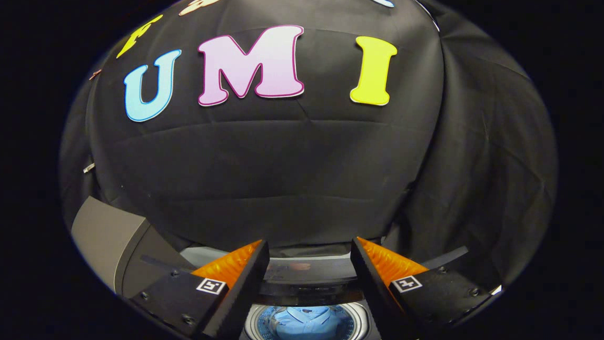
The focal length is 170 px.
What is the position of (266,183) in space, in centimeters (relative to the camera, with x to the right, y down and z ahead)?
(-12.6, 5.3, 60.4)

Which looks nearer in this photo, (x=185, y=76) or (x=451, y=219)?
(x=185, y=76)

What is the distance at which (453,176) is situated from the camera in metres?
0.457

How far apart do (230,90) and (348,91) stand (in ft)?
1.191

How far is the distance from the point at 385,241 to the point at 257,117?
0.862 meters

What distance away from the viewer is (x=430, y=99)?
461 mm

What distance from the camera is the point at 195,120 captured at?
48.1 cm

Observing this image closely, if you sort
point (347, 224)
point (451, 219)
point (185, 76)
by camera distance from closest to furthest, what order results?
point (185, 76)
point (451, 219)
point (347, 224)

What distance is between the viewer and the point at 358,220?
2.344 feet

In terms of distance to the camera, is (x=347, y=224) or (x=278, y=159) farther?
(x=347, y=224)

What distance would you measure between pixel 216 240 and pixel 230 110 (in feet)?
2.352

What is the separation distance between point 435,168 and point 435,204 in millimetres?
165

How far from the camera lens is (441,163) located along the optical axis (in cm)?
51.1

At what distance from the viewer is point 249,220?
0.684 meters

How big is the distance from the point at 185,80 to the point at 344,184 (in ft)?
2.372

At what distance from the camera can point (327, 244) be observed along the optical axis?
31.03 inches

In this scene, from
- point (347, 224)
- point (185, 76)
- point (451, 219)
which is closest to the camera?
point (185, 76)

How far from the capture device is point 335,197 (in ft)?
2.125

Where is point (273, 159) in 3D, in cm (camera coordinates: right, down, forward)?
(-9.4, -4.0, 56.5)

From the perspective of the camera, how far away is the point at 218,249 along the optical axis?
0.788 meters

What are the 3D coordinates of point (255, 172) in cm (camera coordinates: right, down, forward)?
(-16.2, 1.0, 58.3)

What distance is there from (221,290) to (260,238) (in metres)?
0.757
